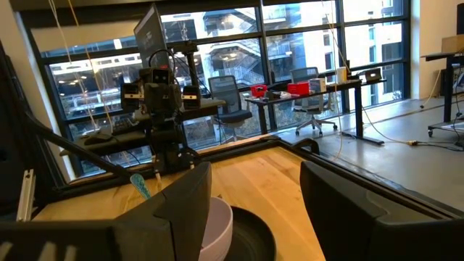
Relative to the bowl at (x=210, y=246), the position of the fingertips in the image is higher.
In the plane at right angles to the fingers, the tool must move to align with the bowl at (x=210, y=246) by 41 mm left and 166 mm down.
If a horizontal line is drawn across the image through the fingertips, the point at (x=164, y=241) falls below it.
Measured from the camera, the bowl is 274 mm away.
